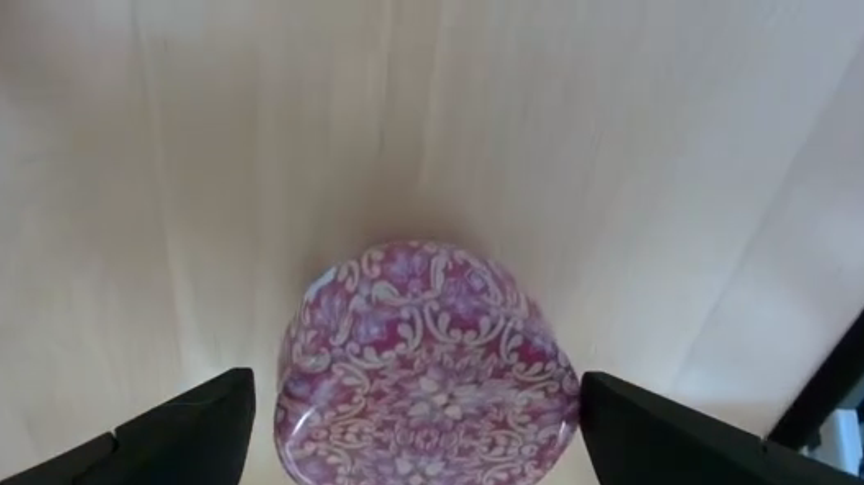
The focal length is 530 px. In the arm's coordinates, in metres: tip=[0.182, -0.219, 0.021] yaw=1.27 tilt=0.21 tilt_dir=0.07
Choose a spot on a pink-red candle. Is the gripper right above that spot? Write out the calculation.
Pink-red candle: pixel (425, 385)
Going straight down, the gripper lands at: (414, 392)
Offset right in the image ≈ -0.001 m
Offset up in the image ≈ 0.013 m
Image right, in the arm's axes = (cos(yaw), sin(yaw)) = (cos(1.27), sin(1.27)) = (0.296, 0.955)
Image up, in the arm's axes = (-sin(yaw), cos(yaw)) = (-0.955, 0.296)
Move = offset right · image right + offset up · image up = -0.001 · (0.296, 0.955) + 0.013 · (-0.955, 0.296) = (-0.013, 0.003) m
New position = tip + move = (0.182, -0.219) + (-0.013, 0.003) = (0.169, -0.216) m
Distance to move = √((-0.013)² + 0.003²) = 0.013 m
Lined up (within 0.02 m)? 0.013 < 0.02, so yes
